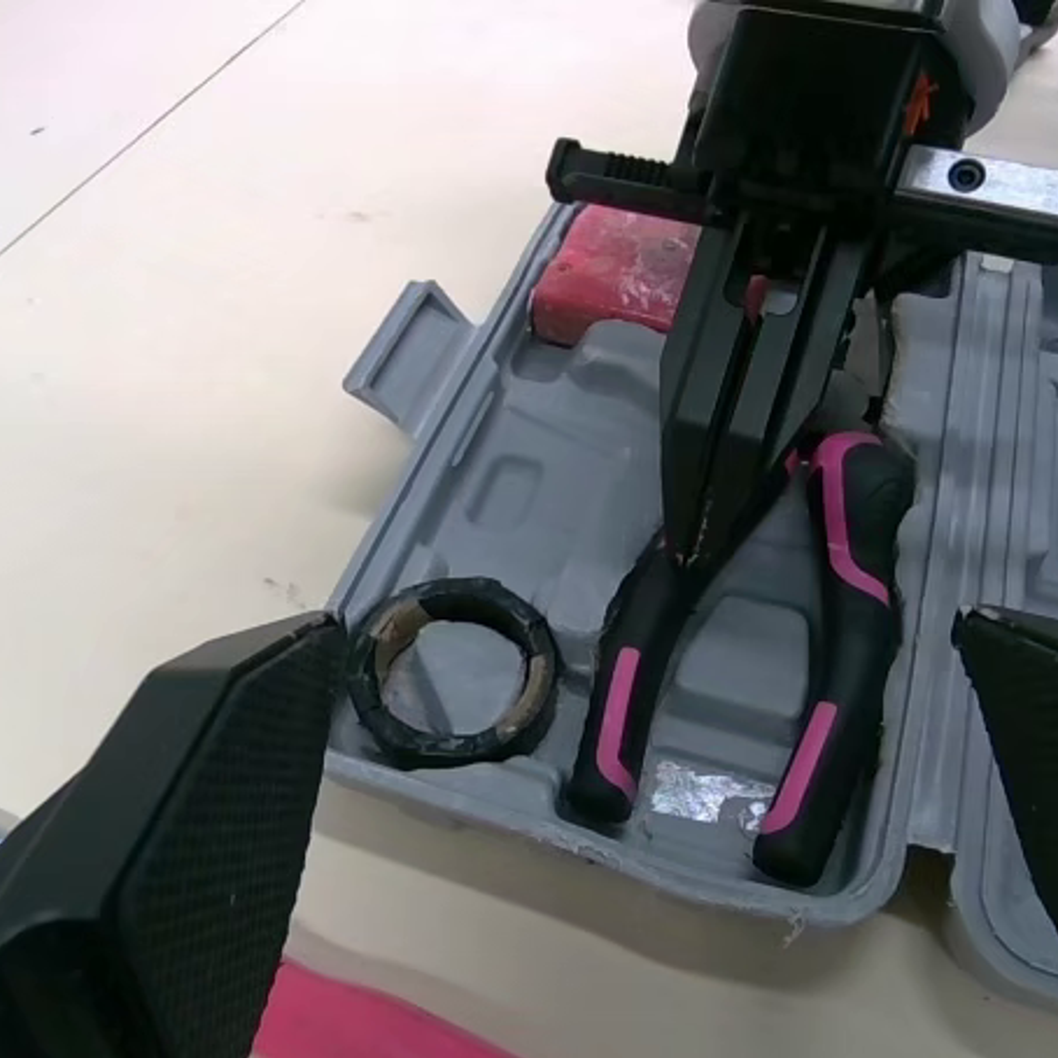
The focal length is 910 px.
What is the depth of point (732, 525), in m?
0.186
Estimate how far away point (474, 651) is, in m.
0.199
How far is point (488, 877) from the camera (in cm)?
18.7
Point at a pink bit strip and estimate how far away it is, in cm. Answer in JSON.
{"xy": [805, 763], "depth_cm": 16.6}
